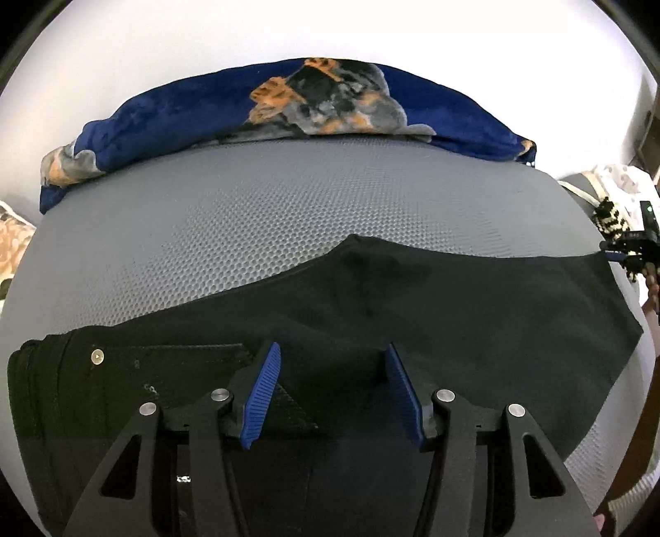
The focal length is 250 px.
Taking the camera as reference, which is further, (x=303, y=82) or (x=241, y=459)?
(x=303, y=82)

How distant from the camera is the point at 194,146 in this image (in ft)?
0.956

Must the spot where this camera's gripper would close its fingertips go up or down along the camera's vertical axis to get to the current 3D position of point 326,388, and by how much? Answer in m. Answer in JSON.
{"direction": "down", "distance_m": 0.026}

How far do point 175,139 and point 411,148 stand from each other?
1.147 ft

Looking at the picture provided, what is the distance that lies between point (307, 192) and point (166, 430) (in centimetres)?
23.7

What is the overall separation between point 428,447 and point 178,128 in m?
0.390

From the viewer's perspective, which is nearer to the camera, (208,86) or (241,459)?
(241,459)

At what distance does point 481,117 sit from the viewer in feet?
1.117

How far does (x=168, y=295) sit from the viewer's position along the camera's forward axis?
16.7cm

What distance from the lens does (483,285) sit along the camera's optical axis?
0.637ft

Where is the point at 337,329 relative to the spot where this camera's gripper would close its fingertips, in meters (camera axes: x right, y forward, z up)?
(0.005, 0.027, 0.004)

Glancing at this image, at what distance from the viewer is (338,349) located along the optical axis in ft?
0.487

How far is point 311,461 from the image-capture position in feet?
0.359

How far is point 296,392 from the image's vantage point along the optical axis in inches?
5.17

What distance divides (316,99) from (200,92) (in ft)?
0.516

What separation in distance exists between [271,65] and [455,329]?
375 mm

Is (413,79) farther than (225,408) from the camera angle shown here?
Yes

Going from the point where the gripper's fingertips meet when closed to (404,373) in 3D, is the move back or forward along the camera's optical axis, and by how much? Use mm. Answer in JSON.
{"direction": "back", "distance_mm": 38}

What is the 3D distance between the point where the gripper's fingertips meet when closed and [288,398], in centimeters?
3.9

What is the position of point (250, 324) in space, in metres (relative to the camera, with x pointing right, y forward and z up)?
(-0.051, 0.153, -0.028)

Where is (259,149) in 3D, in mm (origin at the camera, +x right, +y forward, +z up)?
(-94, 296, 172)

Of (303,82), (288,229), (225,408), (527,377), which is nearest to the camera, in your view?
(225,408)

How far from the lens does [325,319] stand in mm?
161

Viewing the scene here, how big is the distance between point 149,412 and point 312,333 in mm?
106

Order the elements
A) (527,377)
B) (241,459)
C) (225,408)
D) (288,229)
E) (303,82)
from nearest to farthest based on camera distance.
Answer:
(225,408)
(241,459)
(527,377)
(288,229)
(303,82)

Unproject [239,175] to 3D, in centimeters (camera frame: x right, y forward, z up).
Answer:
(-10.4, 25.8, 11.9)

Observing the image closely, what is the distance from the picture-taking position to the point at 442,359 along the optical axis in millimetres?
150
